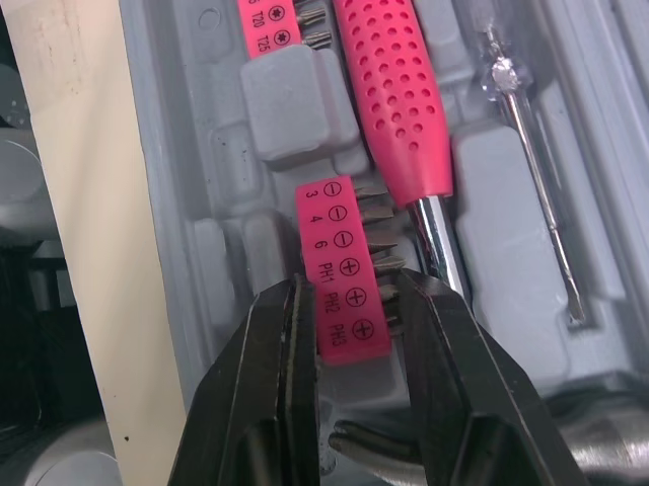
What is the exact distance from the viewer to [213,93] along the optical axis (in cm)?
12.8

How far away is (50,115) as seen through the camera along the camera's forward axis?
0.145 metres

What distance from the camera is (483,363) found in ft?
0.205

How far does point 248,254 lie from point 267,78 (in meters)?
0.050

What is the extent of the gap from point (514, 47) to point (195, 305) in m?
0.111

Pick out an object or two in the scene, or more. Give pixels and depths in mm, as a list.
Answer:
- pink bit strip (340,248): 96 mm

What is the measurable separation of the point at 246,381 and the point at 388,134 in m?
0.073

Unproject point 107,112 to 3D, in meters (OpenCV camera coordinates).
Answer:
(-0.081, -0.050, 0.147)

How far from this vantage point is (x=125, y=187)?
0.141 meters

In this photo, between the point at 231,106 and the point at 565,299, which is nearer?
the point at 565,299

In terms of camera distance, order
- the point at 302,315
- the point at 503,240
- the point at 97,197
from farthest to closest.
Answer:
the point at 97,197 → the point at 503,240 → the point at 302,315

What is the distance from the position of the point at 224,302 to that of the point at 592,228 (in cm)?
9.5

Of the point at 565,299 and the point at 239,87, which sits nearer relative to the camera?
the point at 565,299

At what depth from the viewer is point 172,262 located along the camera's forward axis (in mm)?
109

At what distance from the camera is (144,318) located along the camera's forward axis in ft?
0.430

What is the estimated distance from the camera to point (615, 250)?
9.4 centimetres

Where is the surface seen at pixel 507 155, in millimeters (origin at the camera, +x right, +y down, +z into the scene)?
(47, -23, 102)

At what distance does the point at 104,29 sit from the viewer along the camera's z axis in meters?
0.153
